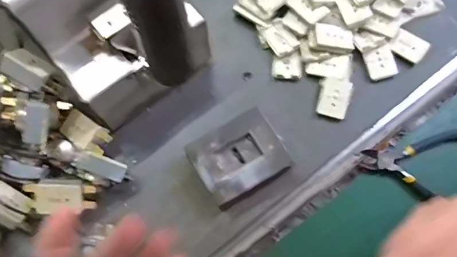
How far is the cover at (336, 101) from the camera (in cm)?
41.1
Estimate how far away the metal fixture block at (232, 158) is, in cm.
39.3
